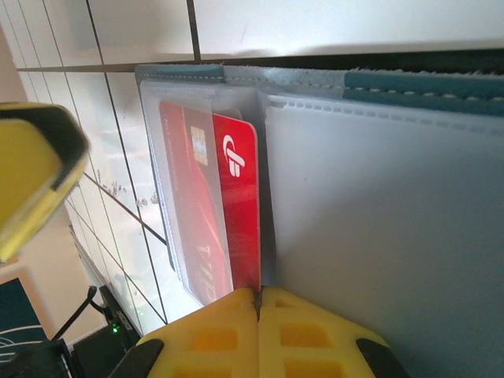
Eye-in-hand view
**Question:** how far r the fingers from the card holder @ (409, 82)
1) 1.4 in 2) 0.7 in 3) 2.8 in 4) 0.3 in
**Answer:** 3)

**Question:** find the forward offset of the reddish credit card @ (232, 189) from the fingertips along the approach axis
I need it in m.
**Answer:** 0.005 m

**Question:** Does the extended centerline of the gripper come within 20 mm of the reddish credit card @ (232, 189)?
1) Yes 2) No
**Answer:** 2)

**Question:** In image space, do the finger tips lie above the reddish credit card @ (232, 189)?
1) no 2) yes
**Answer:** 1)

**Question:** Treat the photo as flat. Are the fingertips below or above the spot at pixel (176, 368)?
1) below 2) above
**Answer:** 2)

